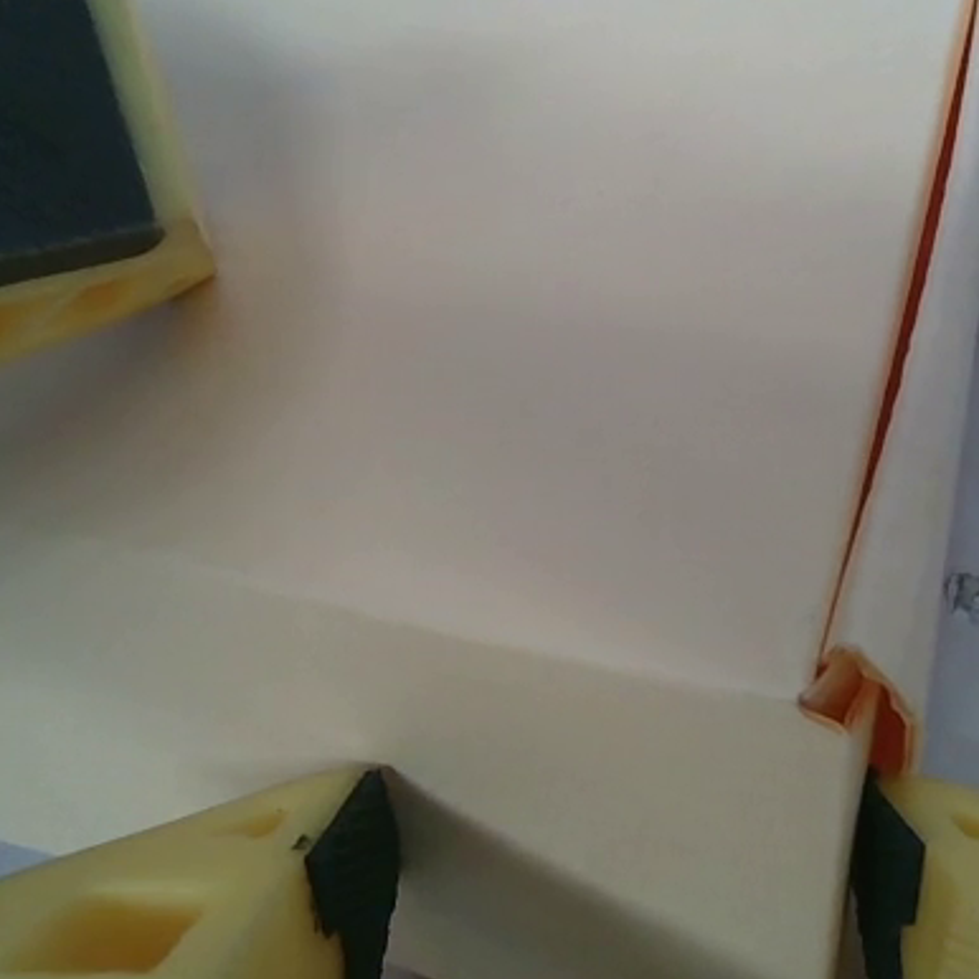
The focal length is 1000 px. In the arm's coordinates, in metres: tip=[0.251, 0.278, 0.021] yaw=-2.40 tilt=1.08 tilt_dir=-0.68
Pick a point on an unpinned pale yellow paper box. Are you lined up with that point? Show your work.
Unpinned pale yellow paper box: at (536, 462)
Going straight down, the gripper lands at: (626, 826)
Error right in the image ≈ -0.003 m
Error up in the image ≈ 0.027 m
Image right, in the arm's axes = (cos(yaw), sin(yaw)) = (cos(-2.40), sin(-2.40)) = (-0.737, -0.675)
Image up, in the arm's axes = (-sin(yaw), cos(yaw)) = (0.675, -0.737)
Move = error right × image right + error up × image up = -0.003 × (-0.737, -0.675) + 0.027 × (0.675, -0.737) = (0.020, -0.018) m
New position = tip + move = (0.251, 0.278) + (0.020, -0.018) = (0.271, 0.260) m
Distance to move = √(0.020² + (-0.018)²) = 0.027 m
Lined up (within 0.02 m)? 0.027 ≥ 0.02, so no
